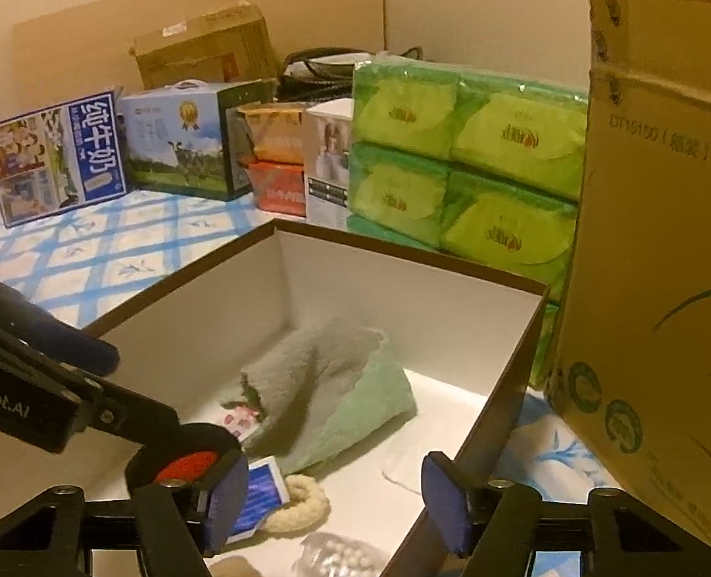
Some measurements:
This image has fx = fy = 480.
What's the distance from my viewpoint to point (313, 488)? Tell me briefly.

Its depth is about 0.302 meters.

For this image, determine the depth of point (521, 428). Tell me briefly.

I'd estimate 0.361 meters.

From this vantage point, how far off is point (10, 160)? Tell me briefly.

About 0.780 meters.

